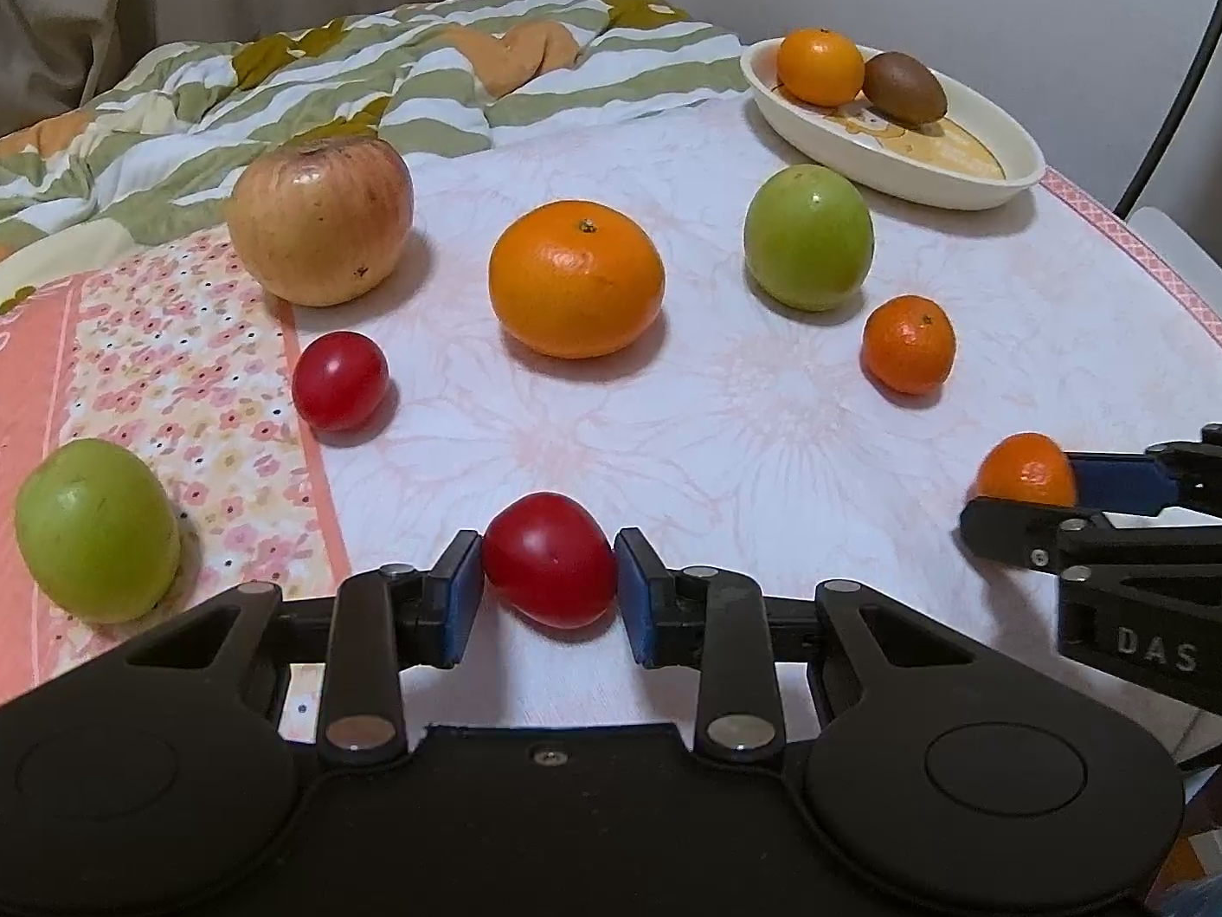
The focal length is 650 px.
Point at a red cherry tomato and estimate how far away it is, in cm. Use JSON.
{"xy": [549, 560], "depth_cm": 14.0}
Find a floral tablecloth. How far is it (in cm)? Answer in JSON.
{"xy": [724, 420], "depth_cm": 20.4}
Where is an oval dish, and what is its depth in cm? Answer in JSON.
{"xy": [942, 190], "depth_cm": 26.4}
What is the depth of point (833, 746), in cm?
5.6
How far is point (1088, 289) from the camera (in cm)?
25.7
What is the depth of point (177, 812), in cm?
4.3
